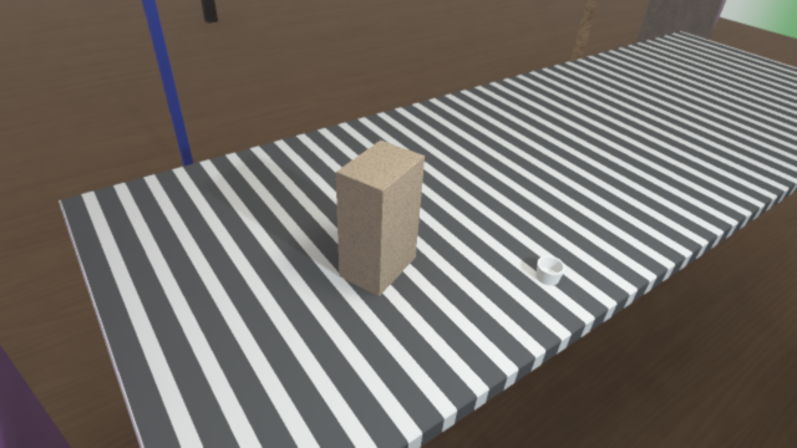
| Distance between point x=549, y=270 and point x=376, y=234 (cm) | 27.1 cm |
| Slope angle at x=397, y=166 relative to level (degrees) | 0° |
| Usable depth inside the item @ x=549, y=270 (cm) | 2.0 cm |
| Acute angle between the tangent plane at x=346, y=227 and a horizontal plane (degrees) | 90° |
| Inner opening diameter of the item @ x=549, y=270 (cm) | 3.3 cm |
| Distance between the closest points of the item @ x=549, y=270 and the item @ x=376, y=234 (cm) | 17.0 cm |
